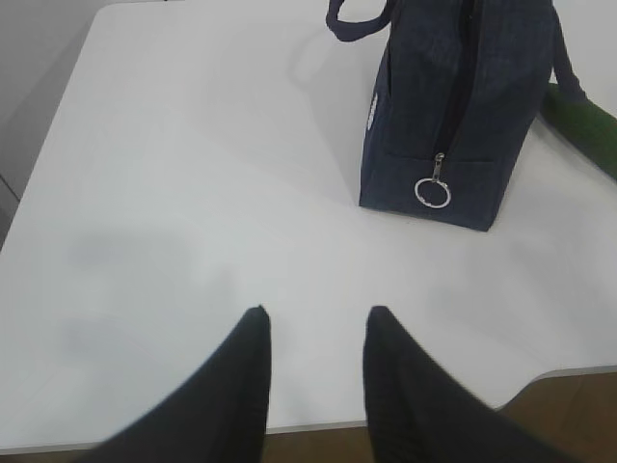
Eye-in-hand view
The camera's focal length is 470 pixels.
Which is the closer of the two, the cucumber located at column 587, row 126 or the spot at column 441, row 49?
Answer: The spot at column 441, row 49.
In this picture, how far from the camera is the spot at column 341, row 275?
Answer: 29.5 centimetres.
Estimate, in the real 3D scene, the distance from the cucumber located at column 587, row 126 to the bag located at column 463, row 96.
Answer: 15.5 centimetres.
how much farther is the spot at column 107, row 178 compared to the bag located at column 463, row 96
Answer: 11.3 centimetres.
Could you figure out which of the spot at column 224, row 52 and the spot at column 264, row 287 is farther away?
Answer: The spot at column 224, row 52.
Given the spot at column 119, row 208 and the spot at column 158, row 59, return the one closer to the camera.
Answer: The spot at column 119, row 208.
